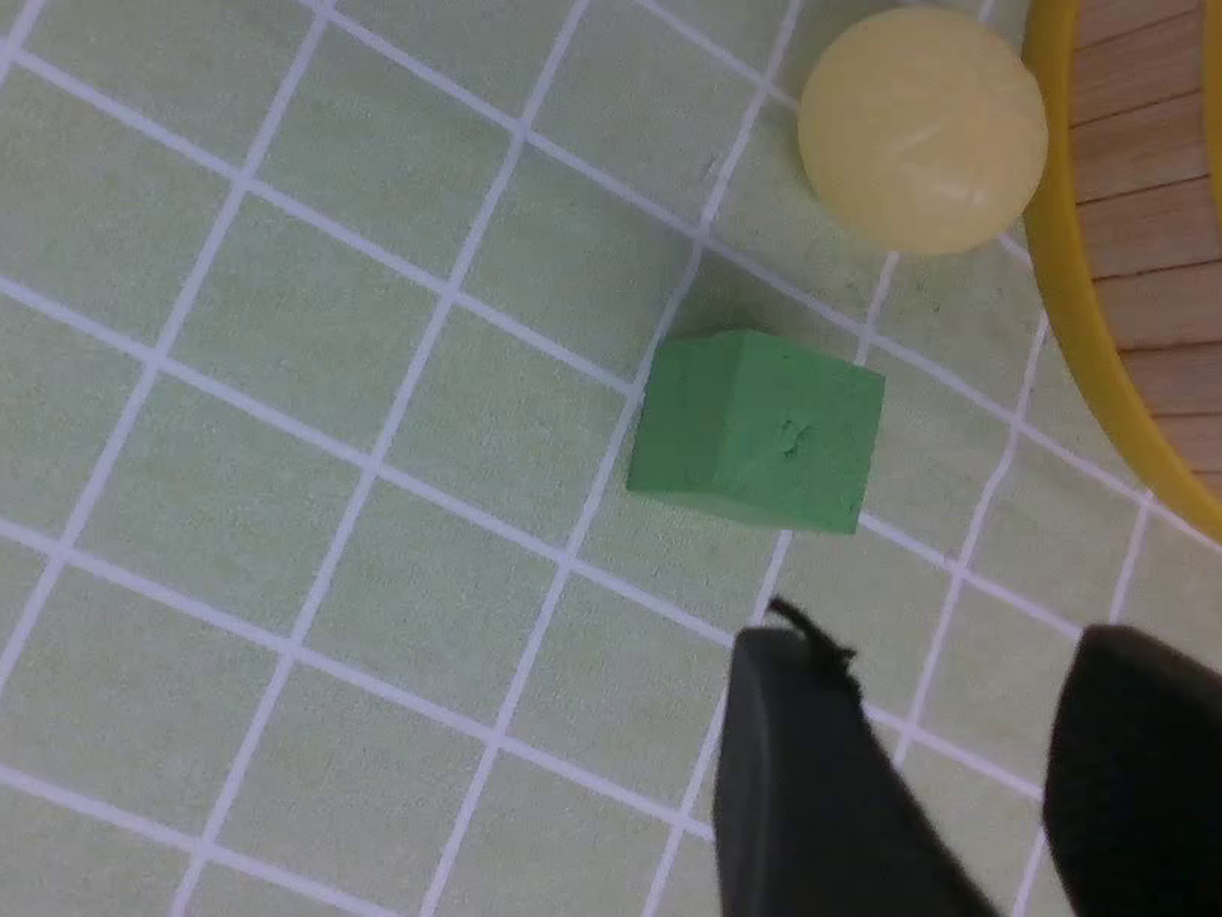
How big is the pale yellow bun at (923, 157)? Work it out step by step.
Physical size ≈ 5.4 cm
Opposite edges: (923, 6), (923, 256)
Size in the image = 256 - 6 = 250 px
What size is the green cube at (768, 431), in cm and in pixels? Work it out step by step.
Physical size ≈ 4.8 cm
Opposite edges: (644, 398), (872, 459)
Size in the image = √((872 - 644)² + (459 - 398)²) = 236 px
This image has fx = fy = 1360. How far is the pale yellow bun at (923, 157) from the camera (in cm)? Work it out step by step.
Depth = focal length · physical size / size in the image = 1360 · 5.4 / 250 = 29.4 cm
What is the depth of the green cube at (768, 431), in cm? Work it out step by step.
Depth = focal length · physical size / size in the image = 1360 · 4.8 / 236 = 27.7 cm
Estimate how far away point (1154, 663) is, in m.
0.107
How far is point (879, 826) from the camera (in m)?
0.087
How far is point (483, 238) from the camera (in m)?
0.286
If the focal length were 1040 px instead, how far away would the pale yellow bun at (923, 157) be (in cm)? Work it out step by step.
Depth = focal length · physical size / size in the image = 1040 · 5.4 / 250 = 22.5 cm
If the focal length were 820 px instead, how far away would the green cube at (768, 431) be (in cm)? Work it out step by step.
Depth = focal length · physical size / size in the image = 820 · 4.8 / 236 = 16.7 cm
